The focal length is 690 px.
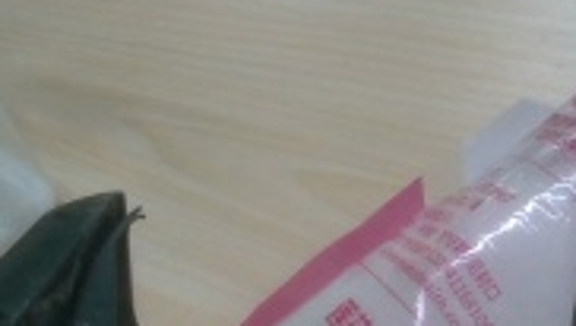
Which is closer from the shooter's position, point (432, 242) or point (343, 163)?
point (432, 242)

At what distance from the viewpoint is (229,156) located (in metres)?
0.270

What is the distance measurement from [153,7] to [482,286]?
0.274 metres

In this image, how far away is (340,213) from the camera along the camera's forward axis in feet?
0.785

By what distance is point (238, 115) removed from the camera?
0.946ft

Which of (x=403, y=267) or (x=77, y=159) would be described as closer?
(x=403, y=267)

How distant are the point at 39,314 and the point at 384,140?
0.677 ft

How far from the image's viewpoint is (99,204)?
0.304 feet

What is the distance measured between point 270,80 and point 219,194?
0.069 meters

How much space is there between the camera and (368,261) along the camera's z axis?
16.5 cm

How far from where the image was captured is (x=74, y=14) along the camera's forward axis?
37.5cm

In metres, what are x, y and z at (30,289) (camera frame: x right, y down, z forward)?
(-0.027, 0.013, 0.071)

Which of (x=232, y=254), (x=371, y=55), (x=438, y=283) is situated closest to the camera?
(x=438, y=283)

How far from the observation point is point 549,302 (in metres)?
0.138

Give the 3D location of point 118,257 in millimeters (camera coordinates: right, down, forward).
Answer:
(-23, 13, 92)

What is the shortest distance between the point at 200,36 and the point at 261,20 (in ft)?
0.100

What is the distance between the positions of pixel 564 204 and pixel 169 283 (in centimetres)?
13.1

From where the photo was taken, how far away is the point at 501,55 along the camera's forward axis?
291 millimetres

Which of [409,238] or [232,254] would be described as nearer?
[409,238]

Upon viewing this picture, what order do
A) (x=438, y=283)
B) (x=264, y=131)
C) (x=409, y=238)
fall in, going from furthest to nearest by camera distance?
(x=264, y=131), (x=409, y=238), (x=438, y=283)

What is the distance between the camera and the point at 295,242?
0.233m

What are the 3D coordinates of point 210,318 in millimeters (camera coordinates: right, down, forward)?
(-24, 49, 216)

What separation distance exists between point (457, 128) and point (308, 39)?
0.092 m
